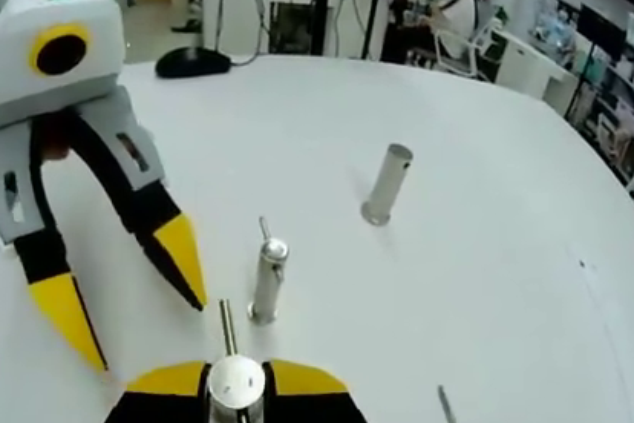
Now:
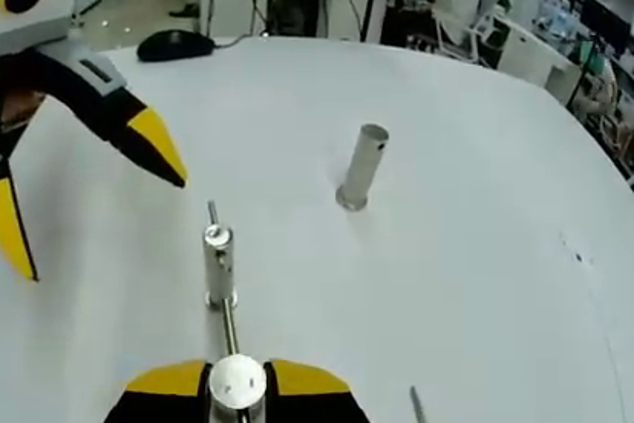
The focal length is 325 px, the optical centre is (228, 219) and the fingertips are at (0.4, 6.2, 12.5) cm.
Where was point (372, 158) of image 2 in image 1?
[397, 176]
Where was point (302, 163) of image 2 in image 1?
[327, 180]
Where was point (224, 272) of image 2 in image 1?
[278, 283]
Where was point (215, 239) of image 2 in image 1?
[274, 253]
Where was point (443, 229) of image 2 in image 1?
[460, 242]
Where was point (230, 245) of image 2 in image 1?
[285, 259]
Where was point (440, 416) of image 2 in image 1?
[464, 413]
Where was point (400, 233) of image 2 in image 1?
[421, 247]
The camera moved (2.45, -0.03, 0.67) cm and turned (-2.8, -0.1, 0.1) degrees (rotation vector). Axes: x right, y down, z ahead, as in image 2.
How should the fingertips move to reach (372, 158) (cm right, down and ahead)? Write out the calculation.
Same point in image 1: (397, 176)
Lens distortion: too large to triangulate
Depth ~ 19.5 cm
Right of the camera ~ 9.3 cm
Down from the camera ~ -4.0 cm
From the fingertips = (right, down, depth) - fingertips = (9.3, -4.0, 19.5) - (0.4, 6.2, 12.5) = (8.9, -10.2, 7.0) cm
Would closing now pinch that exact spot? no
